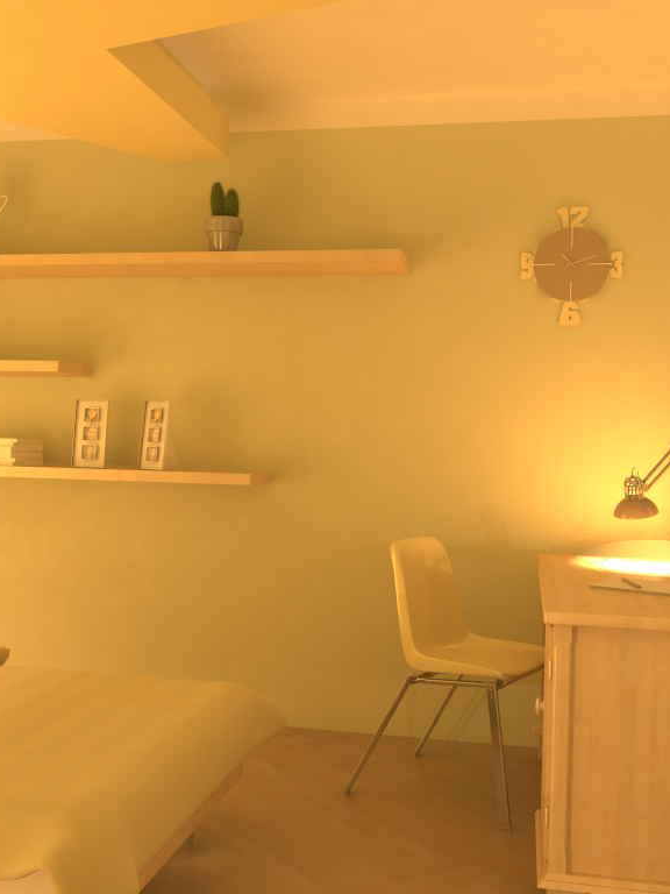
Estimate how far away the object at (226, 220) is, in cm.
385.4
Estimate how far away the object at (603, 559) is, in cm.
344.0
